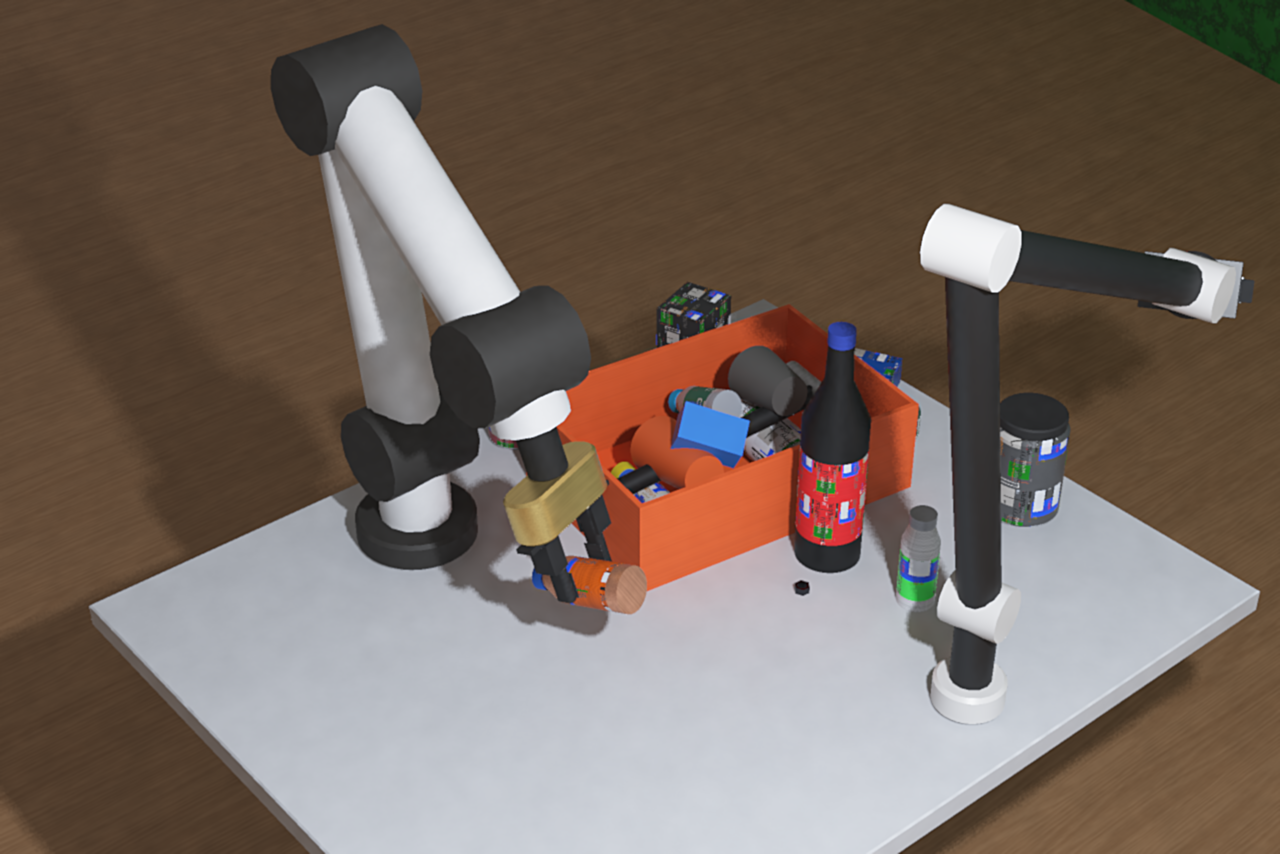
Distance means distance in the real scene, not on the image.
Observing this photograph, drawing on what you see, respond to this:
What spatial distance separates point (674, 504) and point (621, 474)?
180mm

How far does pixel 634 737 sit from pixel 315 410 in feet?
5.76

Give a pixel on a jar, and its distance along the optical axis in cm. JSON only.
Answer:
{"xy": [1032, 457], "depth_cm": 231.6}

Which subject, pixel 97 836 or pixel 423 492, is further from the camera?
pixel 97 836

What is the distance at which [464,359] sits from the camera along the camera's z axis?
1936mm

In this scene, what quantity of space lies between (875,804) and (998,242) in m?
0.62

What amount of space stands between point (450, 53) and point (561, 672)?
9.996 feet

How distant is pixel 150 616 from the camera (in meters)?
2.25

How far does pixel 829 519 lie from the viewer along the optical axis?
7.439 ft

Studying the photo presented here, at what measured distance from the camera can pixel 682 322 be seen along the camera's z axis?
8.264ft

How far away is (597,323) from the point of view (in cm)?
395.7

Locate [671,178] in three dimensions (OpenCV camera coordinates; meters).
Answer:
(0.068, -0.538, 4.442)

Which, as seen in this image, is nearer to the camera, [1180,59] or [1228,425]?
[1228,425]

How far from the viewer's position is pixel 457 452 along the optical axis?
2.27 metres

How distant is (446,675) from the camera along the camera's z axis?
2.17m

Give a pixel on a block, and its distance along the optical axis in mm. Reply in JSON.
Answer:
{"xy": [711, 433], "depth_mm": 2311}

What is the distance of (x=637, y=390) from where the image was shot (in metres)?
2.48

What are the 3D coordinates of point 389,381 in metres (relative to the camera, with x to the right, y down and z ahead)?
(-0.271, -0.049, 2.214)

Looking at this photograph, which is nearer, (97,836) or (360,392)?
(97,836)
